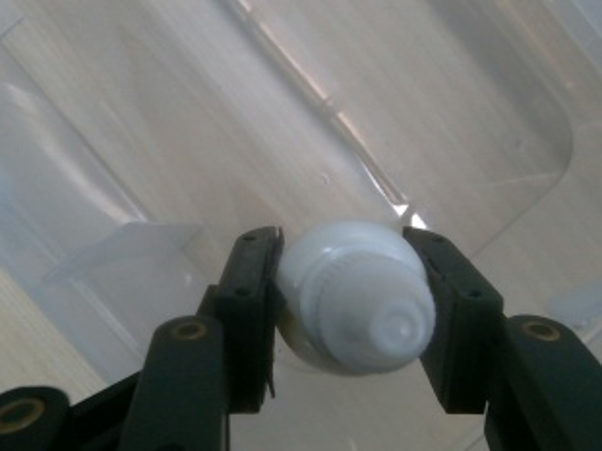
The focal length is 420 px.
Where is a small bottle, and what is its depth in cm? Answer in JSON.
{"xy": [355, 324], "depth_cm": 6.9}
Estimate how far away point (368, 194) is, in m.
0.193
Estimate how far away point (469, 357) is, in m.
0.075
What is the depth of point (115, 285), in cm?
19.0
